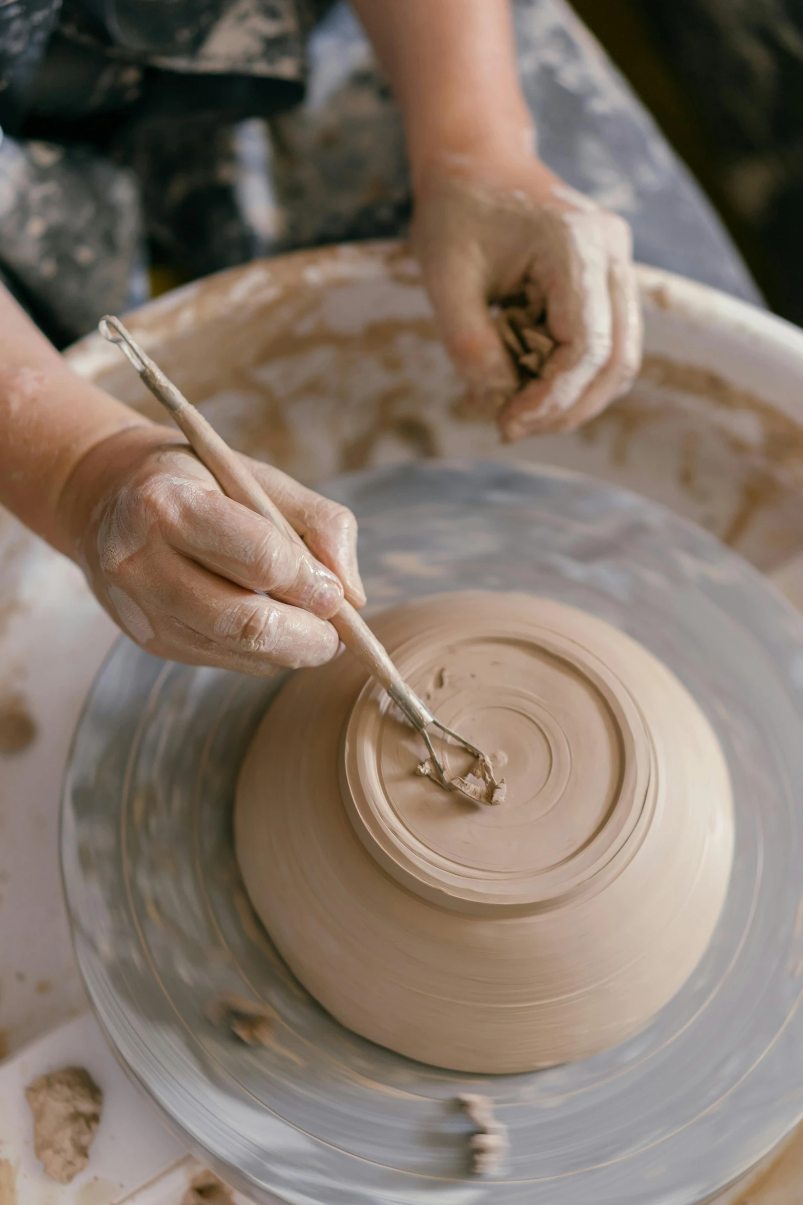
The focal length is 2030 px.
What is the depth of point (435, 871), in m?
0.69
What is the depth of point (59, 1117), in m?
0.70
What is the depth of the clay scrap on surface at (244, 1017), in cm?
70.9
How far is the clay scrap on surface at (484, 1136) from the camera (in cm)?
68.5
